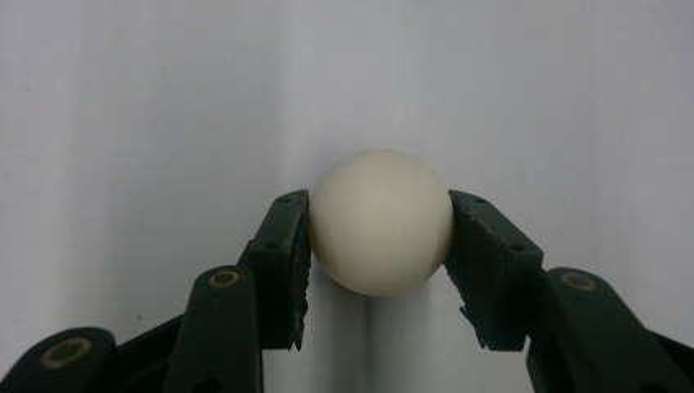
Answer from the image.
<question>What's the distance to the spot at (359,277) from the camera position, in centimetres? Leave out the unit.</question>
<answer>7.8</answer>
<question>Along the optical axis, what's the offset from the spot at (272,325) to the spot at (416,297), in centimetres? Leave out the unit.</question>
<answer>5.2</answer>
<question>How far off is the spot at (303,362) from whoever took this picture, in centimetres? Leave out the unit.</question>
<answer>12.3</answer>
